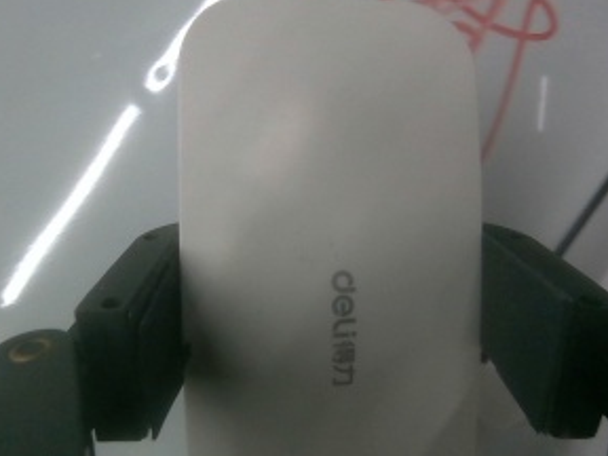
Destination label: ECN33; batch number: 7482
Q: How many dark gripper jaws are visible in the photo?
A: Two jaws
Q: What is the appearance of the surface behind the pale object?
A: A glossy, light grey surface
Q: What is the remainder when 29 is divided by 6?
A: The remainder is 5.
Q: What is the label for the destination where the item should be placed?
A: ECN33
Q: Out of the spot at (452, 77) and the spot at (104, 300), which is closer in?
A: spot at (104, 300)
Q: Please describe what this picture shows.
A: The picture shows a pale, rounded rectangular object marked "deli" with Chinese characters, positioned between the dark jaws of a gripper, with red lines visible on the glossy surface behind it.
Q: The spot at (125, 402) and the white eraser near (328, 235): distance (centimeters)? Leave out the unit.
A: 4
